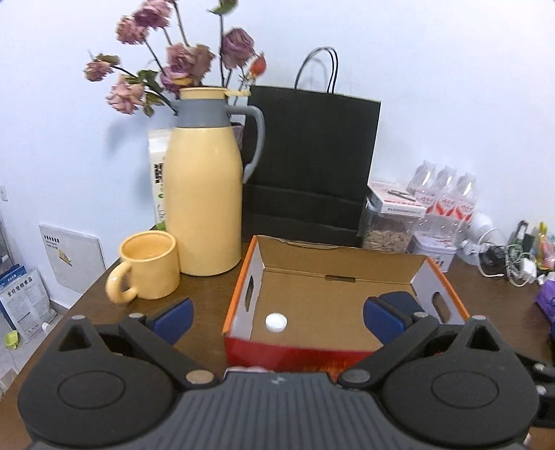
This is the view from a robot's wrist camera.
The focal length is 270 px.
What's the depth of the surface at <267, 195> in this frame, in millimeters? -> I'd estimate 538 millimeters.
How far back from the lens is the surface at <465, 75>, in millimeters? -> About 449 millimeters.
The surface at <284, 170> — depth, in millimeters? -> About 517 millimeters.
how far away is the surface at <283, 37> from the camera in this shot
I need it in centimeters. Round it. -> Its depth is about 49 centimeters.
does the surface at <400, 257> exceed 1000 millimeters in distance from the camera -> nope
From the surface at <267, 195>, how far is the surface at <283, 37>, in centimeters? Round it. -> Close to 37 centimeters.
